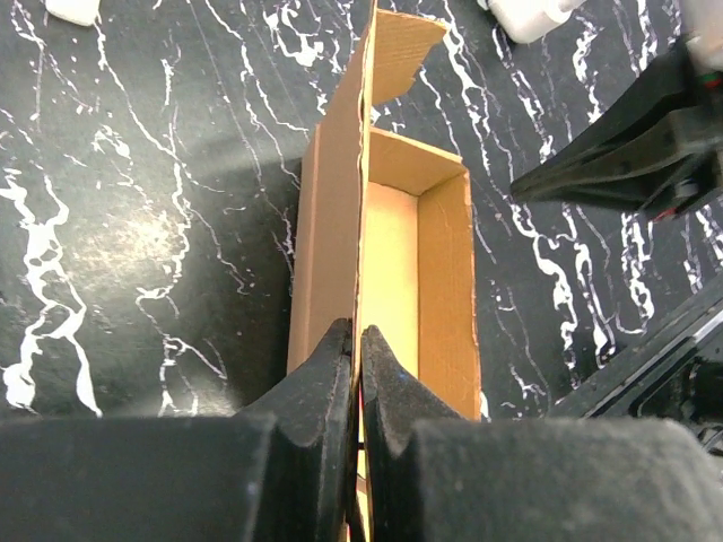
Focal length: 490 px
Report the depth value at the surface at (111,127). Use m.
0.267 m
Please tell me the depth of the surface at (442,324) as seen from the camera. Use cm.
30.8 cm
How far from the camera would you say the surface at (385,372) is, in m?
0.102 m
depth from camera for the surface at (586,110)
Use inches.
18.2 in
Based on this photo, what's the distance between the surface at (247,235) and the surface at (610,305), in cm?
34.0 cm
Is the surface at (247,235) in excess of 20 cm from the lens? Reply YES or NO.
YES
